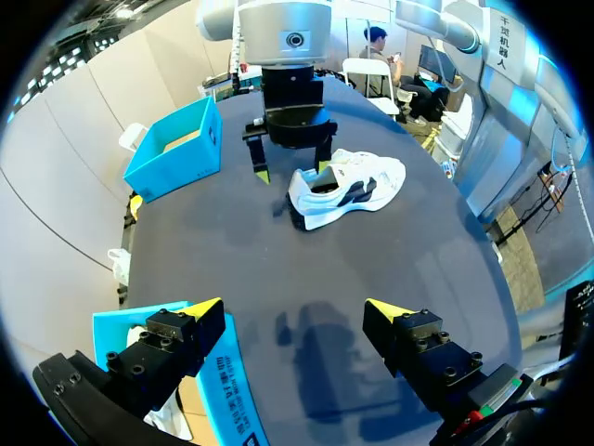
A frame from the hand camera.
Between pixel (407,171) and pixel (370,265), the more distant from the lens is pixel (407,171).
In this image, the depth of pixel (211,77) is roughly 139.3 cm.
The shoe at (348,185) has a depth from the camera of 34.1 cm.
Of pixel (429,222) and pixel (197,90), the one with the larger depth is pixel (197,90).
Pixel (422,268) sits 33.1 cm from the camera.
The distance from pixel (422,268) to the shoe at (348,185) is 22.6 cm.
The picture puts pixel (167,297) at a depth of 36.5 cm.
